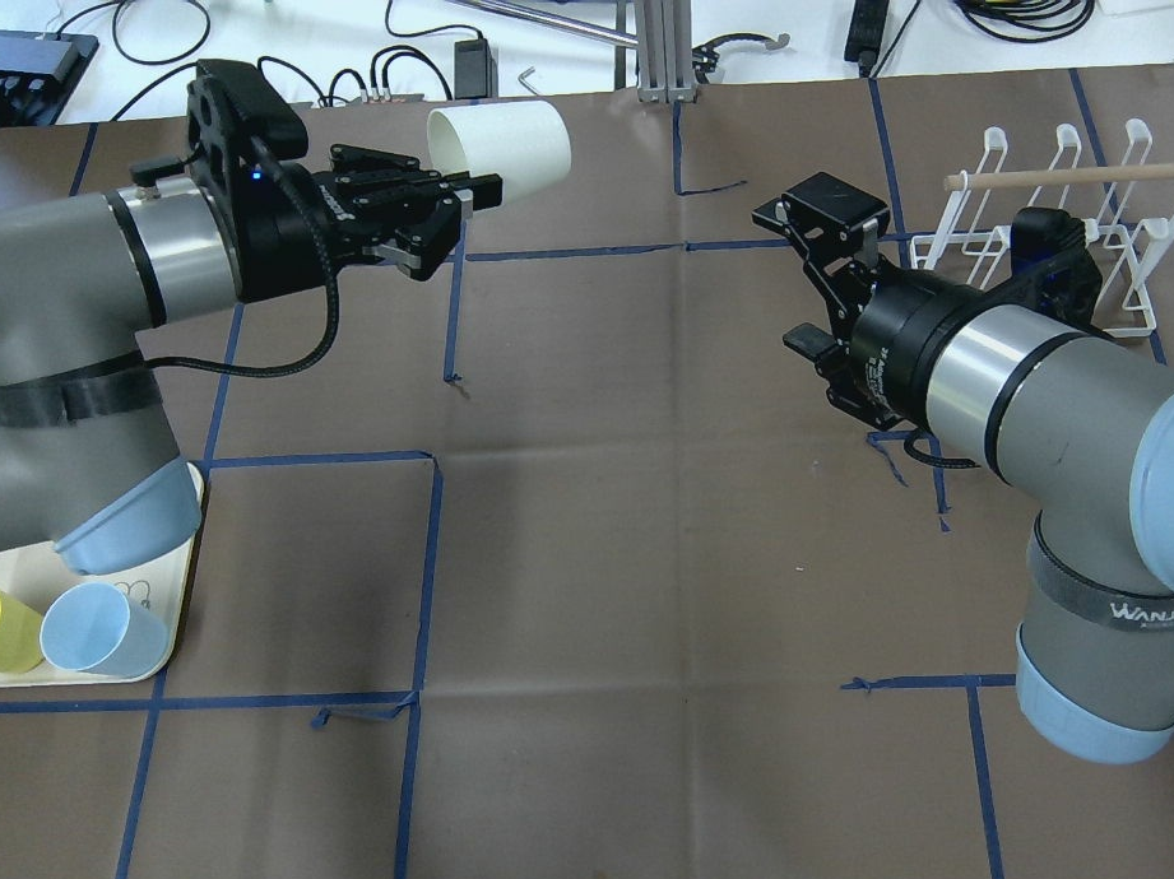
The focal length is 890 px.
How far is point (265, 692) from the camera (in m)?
0.806
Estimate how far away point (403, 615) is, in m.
0.829
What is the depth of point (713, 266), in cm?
97.4
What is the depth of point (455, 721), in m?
0.782
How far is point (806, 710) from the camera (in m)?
0.773
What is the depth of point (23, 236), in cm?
43.9
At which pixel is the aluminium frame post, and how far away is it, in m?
(664, 27), 0.970 m
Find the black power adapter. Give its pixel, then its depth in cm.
(476, 66), 120.8 cm
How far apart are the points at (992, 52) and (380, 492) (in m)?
0.961
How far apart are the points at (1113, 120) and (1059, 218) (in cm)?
69.4
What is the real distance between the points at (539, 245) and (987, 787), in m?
0.701
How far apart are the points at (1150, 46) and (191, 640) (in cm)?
133.4
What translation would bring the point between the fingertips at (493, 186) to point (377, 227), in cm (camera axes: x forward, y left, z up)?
-7.5, 5.6, -4.8
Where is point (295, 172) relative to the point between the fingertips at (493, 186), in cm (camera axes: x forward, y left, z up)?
-9.7, 9.7, -2.2
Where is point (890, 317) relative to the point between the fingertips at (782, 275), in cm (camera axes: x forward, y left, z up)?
-12.8, -3.7, -4.7
